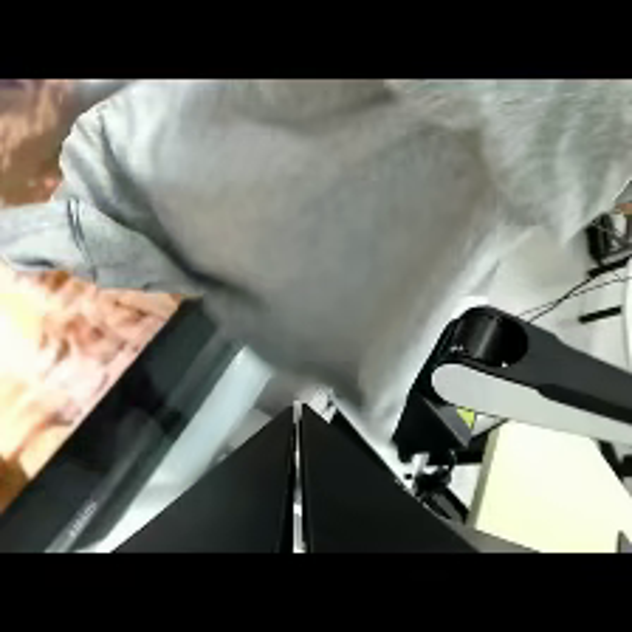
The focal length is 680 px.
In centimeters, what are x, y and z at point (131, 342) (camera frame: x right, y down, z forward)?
(-13.3, 1.3, 55.2)

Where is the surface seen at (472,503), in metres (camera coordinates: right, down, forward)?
(0.200, 0.199, 0.761)

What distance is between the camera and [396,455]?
2.295ft

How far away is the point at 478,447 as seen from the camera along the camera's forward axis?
2.674 ft

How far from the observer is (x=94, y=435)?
0.141 m

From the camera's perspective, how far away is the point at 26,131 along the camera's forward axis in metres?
0.515

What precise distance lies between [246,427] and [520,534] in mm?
402

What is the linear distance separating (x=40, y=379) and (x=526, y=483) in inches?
23.74

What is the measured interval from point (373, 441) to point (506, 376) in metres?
0.156

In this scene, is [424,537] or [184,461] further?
[184,461]

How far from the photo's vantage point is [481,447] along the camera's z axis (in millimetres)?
817

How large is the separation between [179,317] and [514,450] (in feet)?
1.546

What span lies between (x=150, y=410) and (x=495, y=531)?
433mm

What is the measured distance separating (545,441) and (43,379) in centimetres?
66.5

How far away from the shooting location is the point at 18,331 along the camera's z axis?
1.580 feet

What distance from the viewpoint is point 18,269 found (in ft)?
1.607

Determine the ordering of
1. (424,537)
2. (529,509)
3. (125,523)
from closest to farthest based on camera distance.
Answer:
(424,537) < (125,523) < (529,509)

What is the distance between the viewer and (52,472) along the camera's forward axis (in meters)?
0.122

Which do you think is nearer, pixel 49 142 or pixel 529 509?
pixel 49 142

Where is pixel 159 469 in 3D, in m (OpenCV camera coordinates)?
(-0.104, 0.110, 0.521)

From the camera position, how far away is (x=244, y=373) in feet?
1.986

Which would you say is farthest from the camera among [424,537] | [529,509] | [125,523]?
[529,509]

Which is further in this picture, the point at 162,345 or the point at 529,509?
the point at 529,509
